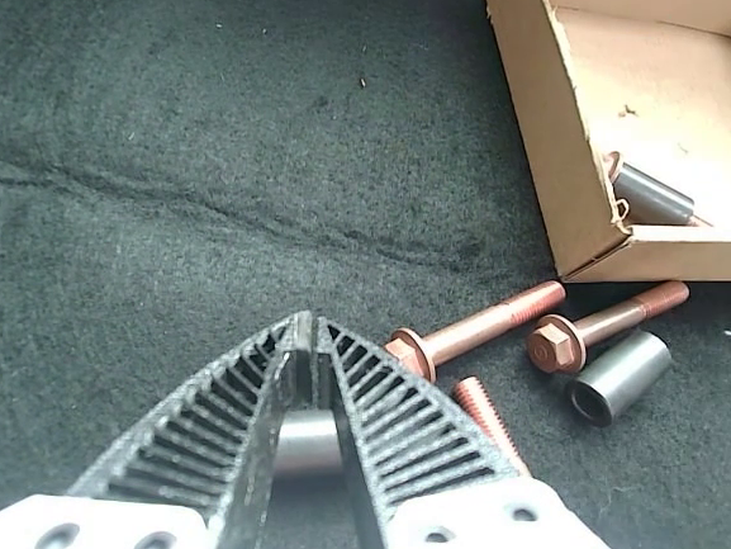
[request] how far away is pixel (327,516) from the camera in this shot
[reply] 15.1 cm.
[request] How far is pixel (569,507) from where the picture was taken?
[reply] 17.3 cm.
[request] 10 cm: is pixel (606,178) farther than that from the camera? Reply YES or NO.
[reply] YES.
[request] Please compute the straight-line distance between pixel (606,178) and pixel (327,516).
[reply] 12.8 cm.
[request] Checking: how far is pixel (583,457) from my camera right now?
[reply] 17.9 cm.
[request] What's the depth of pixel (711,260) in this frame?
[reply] 19.9 cm.
